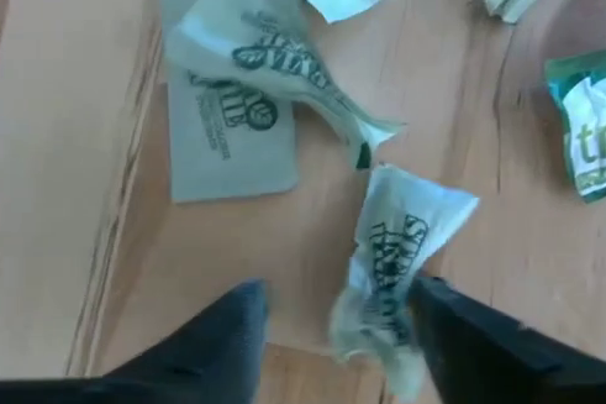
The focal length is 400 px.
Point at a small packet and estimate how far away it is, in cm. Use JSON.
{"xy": [416, 211], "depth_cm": 9.1}
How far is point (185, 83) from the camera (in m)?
0.100
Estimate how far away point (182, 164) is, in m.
0.100
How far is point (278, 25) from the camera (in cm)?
9.8
